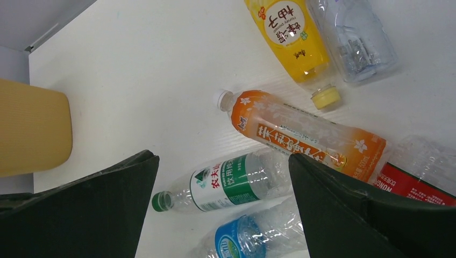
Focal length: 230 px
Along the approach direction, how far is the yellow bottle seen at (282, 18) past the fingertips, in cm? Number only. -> 19.2
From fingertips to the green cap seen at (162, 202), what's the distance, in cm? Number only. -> 27.0
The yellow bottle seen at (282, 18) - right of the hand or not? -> yes
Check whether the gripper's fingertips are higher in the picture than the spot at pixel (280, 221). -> yes
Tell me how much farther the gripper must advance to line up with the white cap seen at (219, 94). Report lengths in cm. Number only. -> 16.5
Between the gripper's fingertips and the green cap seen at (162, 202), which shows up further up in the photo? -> the gripper's fingertips
